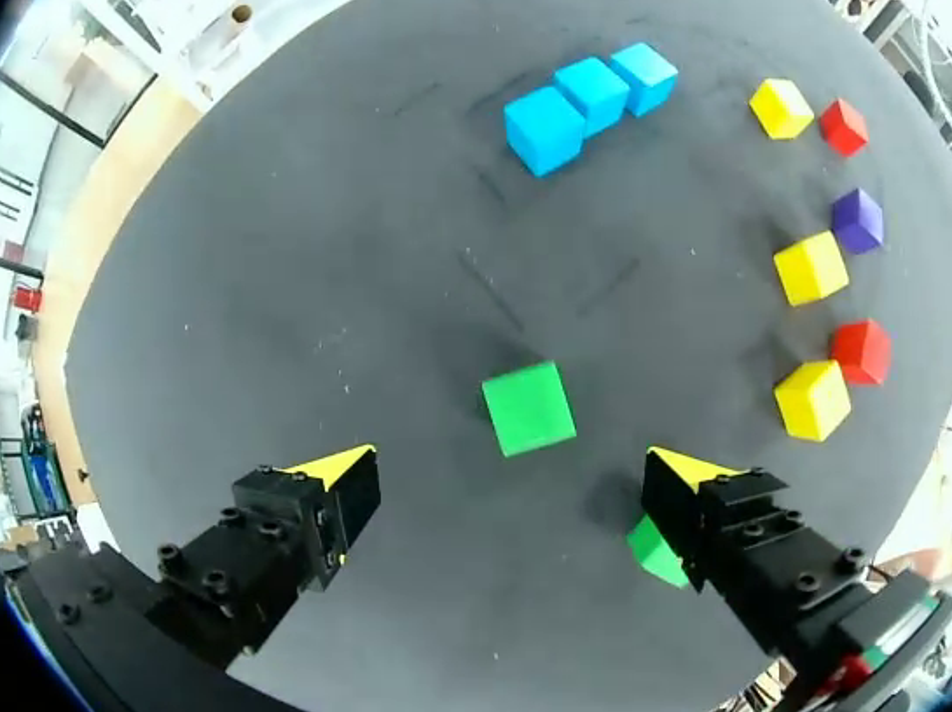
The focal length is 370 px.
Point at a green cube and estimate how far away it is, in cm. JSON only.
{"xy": [530, 407], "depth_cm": 13.9}
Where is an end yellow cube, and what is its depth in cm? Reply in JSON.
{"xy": [778, 102], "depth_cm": 15.9}
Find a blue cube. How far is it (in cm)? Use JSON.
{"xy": [645, 70], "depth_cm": 16.0}
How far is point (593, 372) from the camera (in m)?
0.169
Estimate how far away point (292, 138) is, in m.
0.198
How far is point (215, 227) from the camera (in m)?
0.191
